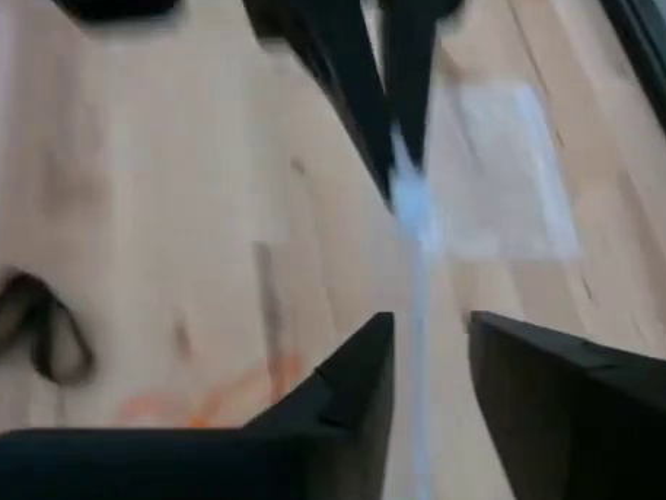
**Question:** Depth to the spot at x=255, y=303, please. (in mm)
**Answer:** I'd estimate 315 millimetres.

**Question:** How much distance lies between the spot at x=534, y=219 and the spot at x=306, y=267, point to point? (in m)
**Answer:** Estimated: 0.176 metres.

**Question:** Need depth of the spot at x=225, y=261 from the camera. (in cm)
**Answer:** About 32.5 centimetres from the camera.

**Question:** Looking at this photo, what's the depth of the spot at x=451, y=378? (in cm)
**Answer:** The spot at x=451, y=378 sits about 30.0 centimetres away.

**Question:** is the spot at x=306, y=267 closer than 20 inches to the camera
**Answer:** Yes

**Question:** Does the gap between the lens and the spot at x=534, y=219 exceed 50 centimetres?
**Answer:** No

